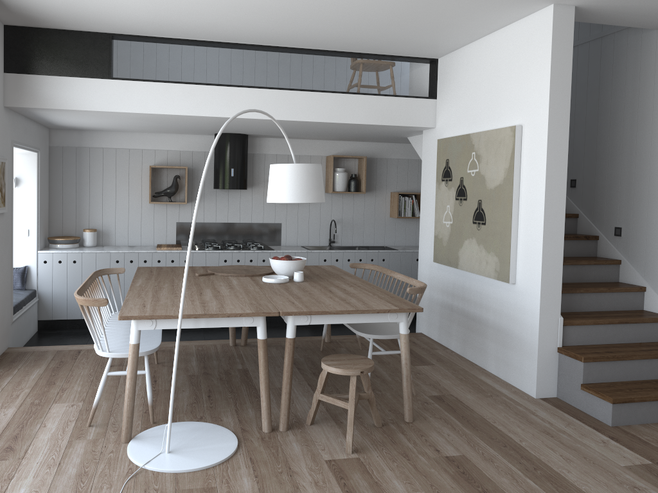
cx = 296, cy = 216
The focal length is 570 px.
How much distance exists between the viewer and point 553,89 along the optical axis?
13.3 ft

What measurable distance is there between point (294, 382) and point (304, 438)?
0.99 meters

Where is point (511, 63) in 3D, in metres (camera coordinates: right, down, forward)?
(1.71, -1.21, 4.50)

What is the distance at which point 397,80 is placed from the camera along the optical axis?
5743mm

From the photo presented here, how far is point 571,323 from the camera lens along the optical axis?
4.19 m

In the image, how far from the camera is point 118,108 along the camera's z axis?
201 inches

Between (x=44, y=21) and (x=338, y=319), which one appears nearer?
(x=338, y=319)

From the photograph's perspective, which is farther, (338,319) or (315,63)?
(315,63)

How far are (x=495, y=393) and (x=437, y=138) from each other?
8.51ft

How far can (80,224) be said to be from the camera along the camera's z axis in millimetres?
6876

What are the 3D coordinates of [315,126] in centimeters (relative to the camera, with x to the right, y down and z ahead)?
(19, -93, 588)

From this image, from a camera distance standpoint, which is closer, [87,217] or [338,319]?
[338,319]

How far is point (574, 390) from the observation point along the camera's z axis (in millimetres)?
4013

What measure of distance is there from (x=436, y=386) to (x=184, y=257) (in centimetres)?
337

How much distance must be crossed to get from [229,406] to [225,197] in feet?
12.2

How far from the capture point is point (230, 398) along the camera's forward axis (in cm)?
401

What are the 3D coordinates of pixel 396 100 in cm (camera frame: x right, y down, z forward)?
(99, -116, 567)

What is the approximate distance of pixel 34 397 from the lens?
395 centimetres

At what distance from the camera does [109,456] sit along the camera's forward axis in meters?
3.12

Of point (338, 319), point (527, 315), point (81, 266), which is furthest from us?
point (81, 266)

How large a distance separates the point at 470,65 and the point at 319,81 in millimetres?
1423

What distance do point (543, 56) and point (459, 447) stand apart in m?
2.77

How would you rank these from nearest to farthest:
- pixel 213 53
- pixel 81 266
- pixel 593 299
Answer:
pixel 593 299
pixel 213 53
pixel 81 266
